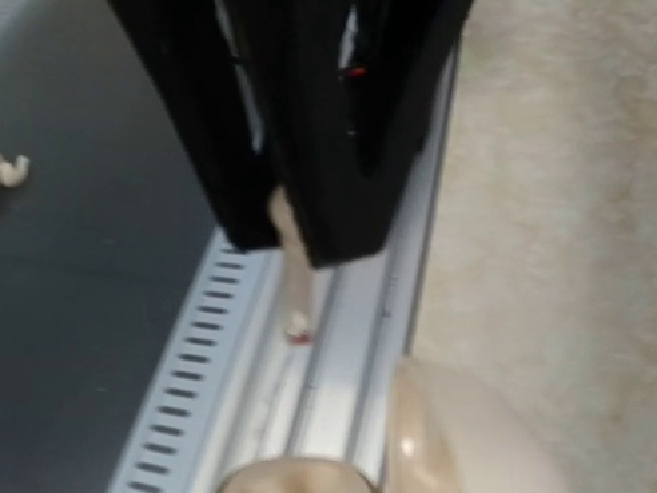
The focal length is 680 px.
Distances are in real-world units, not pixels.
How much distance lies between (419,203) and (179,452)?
0.21 metres

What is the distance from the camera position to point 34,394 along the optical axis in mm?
357

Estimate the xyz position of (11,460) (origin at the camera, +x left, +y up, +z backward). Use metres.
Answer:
(0.168, -0.115, -0.332)

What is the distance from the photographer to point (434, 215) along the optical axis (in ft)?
1.36

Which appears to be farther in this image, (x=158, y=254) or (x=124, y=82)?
(x=124, y=82)

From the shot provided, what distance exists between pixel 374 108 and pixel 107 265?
33.5 centimetres

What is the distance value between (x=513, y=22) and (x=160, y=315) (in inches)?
14.87

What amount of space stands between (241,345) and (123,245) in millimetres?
115

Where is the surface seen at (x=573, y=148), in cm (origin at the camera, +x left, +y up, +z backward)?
(-16.4, 6.5, -44.3)

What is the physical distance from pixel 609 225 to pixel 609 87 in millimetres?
141

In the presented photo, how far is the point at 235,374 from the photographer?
1.165ft

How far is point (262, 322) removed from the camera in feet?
1.23

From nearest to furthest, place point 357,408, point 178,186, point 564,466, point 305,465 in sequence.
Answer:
point 305,465 → point 564,466 → point 357,408 → point 178,186

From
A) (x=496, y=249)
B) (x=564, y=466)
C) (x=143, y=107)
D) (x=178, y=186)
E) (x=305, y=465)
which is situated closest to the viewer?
(x=305, y=465)

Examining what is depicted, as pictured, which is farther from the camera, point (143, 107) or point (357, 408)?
point (143, 107)

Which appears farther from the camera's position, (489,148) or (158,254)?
(489,148)

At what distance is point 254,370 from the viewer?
1.166 feet

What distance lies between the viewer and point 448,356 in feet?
1.15

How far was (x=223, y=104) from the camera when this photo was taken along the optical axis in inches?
4.73

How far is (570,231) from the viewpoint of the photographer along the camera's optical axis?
1.301 feet

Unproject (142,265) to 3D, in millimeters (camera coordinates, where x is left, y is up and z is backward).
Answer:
(115, -12, -411)

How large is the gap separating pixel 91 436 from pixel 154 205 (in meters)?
0.17

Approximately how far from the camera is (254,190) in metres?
0.13
